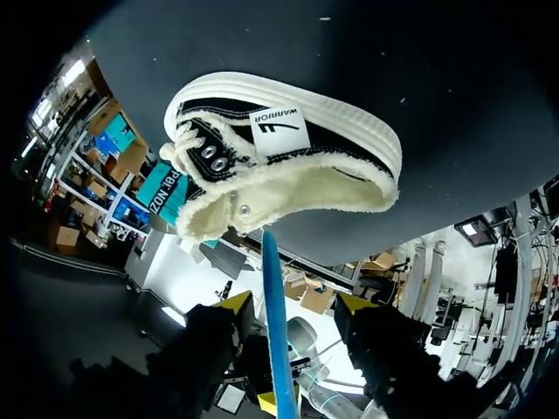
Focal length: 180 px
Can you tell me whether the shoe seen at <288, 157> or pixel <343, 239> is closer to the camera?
shoe seen at <288, 157>
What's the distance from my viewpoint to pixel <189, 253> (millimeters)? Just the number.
3271
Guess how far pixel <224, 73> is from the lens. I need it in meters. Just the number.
0.12
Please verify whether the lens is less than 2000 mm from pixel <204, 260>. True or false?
false
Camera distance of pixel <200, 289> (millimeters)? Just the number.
3184
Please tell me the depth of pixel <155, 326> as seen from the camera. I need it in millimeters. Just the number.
2732
